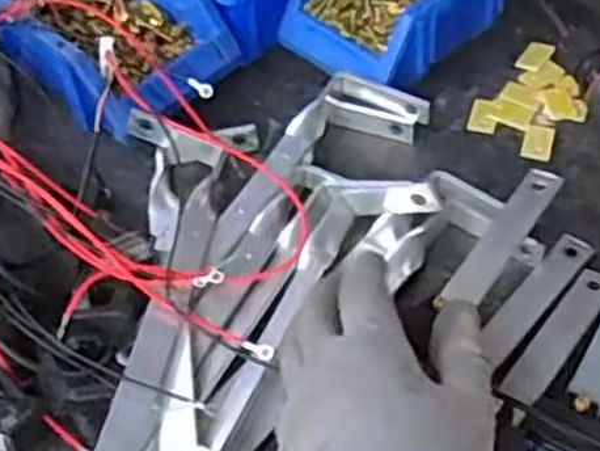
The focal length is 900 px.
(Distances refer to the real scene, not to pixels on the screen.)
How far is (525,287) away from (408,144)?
14.4cm

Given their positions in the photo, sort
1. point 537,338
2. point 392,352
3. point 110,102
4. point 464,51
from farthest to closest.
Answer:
point 464,51, point 110,102, point 537,338, point 392,352

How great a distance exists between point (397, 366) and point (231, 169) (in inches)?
10.90

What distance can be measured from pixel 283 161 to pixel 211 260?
8.3 centimetres

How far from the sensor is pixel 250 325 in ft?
1.773

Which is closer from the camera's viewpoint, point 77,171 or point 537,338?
point 537,338

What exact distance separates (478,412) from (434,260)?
7.72 inches

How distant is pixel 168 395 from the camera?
1.594 feet

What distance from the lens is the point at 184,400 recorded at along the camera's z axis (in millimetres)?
486

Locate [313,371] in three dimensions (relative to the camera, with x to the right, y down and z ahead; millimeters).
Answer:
(6, 65, 400)

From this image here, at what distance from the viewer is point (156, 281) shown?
0.530 meters

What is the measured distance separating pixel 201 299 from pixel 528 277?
195 mm

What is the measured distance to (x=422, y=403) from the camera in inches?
14.52

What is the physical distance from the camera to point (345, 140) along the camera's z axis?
63.7cm

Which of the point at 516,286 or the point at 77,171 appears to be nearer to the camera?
the point at 516,286

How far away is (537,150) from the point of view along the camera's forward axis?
60.7 centimetres

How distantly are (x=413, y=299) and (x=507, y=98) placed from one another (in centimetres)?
18.3

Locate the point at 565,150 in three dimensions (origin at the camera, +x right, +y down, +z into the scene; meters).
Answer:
(0.179, -0.051, 0.611)

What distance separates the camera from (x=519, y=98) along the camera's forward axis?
64.3 cm

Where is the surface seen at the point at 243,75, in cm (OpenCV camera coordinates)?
(-4.2, -11.2, 67.5)

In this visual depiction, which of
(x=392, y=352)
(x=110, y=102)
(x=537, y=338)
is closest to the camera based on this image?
(x=392, y=352)

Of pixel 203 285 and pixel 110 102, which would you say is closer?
pixel 203 285

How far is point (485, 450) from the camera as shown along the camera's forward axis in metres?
0.367
